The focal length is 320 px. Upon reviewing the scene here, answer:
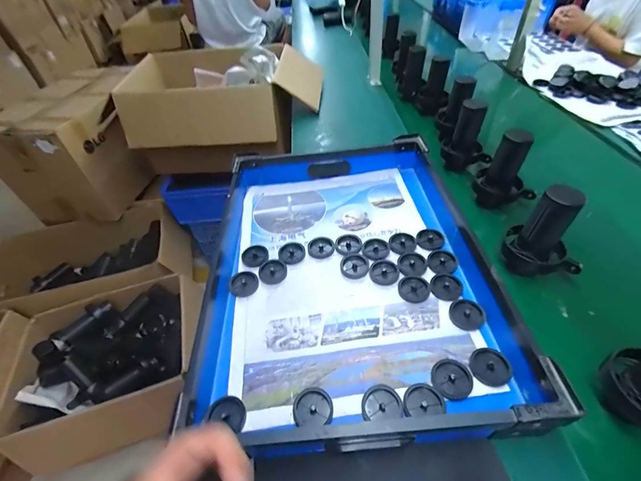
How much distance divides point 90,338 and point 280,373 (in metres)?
0.92

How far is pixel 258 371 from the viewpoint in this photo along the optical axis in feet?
1.57

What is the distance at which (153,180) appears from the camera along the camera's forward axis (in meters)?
1.40

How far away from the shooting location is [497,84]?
130.7 cm

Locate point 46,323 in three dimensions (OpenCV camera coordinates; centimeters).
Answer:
(-92.5, 28.2, 107.5)

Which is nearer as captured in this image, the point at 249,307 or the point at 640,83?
the point at 249,307

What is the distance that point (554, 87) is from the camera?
1.03m

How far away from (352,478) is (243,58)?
1.38m

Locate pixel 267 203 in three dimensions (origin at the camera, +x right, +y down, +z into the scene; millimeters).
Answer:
(-125, -89, 756)

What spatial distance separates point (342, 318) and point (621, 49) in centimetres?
153.8

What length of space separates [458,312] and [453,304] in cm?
1.5

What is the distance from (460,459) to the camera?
15.32 inches

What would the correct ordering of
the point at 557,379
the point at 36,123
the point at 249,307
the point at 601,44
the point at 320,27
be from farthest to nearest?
the point at 320,27 > the point at 601,44 > the point at 36,123 > the point at 249,307 > the point at 557,379

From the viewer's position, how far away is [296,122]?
41.13 inches

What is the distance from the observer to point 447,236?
61.2 centimetres

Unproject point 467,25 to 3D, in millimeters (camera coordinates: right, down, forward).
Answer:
(655, -956, 1416)

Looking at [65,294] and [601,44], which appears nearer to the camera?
[65,294]

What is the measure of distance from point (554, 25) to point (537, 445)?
1.62 meters

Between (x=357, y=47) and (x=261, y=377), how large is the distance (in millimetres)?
1513

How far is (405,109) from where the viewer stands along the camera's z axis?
120.2 cm

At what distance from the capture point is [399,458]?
393 millimetres

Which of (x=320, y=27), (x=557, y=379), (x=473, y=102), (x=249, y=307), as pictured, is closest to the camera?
(x=557, y=379)

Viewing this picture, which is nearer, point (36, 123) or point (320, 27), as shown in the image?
point (36, 123)
